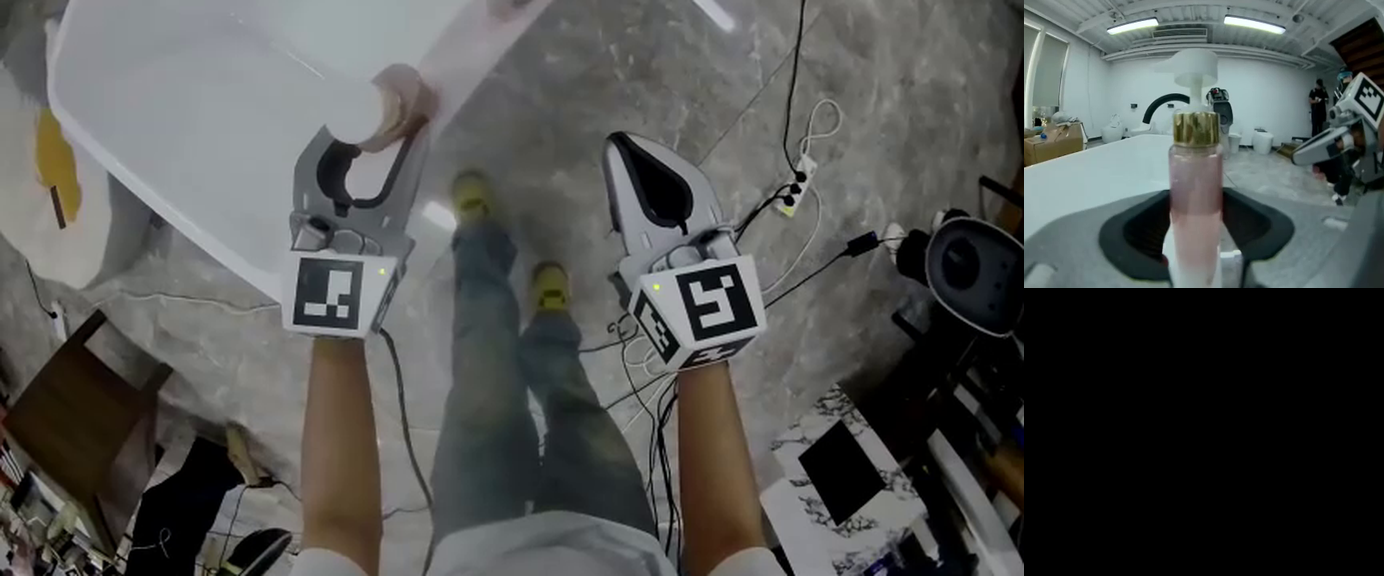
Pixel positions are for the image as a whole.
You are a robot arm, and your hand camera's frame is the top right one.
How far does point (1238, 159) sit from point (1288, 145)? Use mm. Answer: 1789mm
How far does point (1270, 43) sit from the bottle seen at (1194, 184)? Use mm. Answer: 3718mm
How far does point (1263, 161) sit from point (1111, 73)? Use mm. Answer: 4633mm
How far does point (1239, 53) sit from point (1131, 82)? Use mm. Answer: 3048mm
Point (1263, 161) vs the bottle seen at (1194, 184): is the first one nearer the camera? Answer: No
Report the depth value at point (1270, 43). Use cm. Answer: 225.7cm
